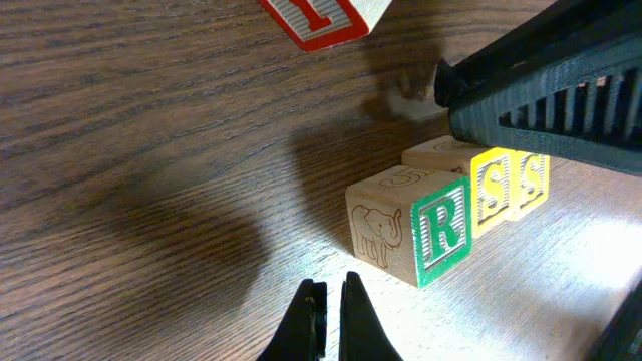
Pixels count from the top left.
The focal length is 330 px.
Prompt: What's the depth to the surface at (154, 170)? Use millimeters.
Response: 83

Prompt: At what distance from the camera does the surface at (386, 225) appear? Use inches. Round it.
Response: 4

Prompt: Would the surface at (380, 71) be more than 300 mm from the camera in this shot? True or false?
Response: False

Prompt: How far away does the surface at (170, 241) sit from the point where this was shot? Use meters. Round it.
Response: 0.09

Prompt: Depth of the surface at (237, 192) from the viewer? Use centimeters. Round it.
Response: 10

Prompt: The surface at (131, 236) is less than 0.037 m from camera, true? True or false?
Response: False

